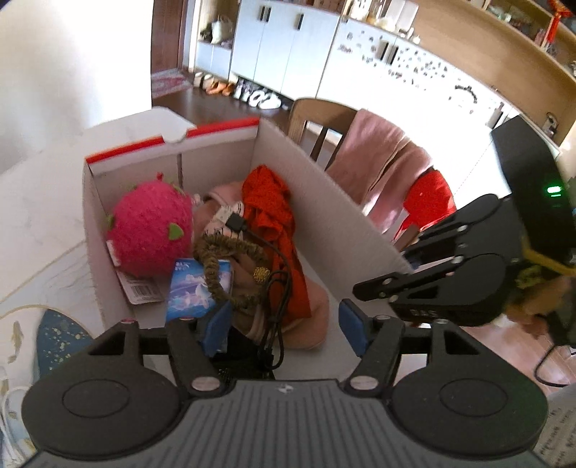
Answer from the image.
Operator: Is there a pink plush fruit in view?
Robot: yes
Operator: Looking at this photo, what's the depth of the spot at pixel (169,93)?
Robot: 203.8 cm or so.
